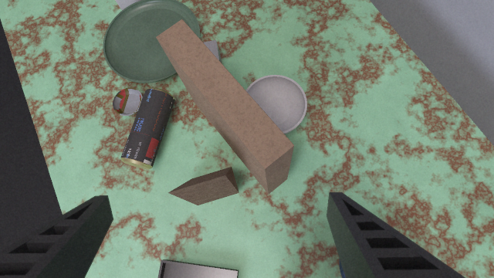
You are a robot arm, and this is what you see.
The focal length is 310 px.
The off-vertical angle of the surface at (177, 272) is 90 deg.
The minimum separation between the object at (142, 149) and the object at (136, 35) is 1in.
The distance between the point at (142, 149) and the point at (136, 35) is 10in.
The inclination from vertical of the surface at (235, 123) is 90 deg.
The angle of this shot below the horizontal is 72 deg.
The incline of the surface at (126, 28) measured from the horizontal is 1 deg.
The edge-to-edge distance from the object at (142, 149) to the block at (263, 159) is 1in.
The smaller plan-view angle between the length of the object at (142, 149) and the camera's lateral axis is 76 deg.
